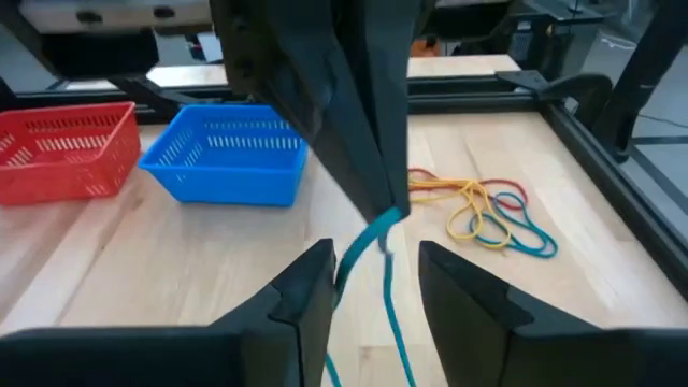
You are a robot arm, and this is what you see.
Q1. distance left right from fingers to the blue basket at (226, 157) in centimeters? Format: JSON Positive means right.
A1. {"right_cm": -15.2}

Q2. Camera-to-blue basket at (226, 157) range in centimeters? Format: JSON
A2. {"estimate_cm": 41.0}

